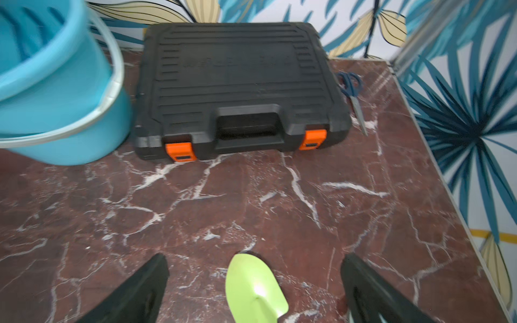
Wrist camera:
Judged by distance to the camera, the black case at (237, 85) versus the blue bucket at (65, 106) is farther.
The gripper is, relative to the black case at (237, 85) in this image, on the right.
Vertical direction of the black case at (237, 85) from the green trowel in the frame: up
Left/right direction to push the blue bucket at (65, 106) to the black case at (237, 85): right.
In this photo, the way the green trowel must go, left or right, to reach the blue bucket at (65, 106) is left.
Along the image's vertical axis, the green trowel is displaced from the blue bucket at (65, 106) in this direction: down.
